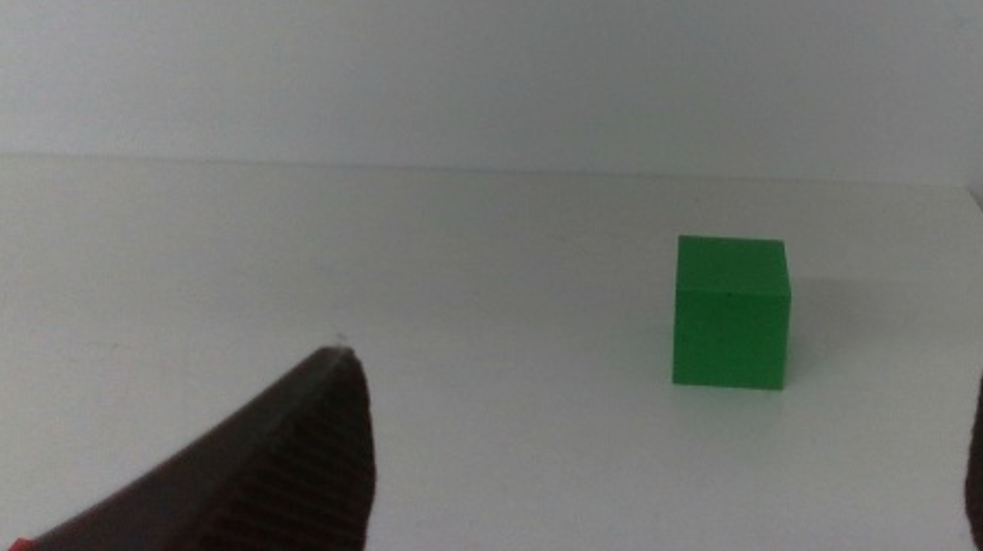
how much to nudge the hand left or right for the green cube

4.1 centimetres to the right

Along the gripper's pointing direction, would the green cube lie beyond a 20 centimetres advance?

yes

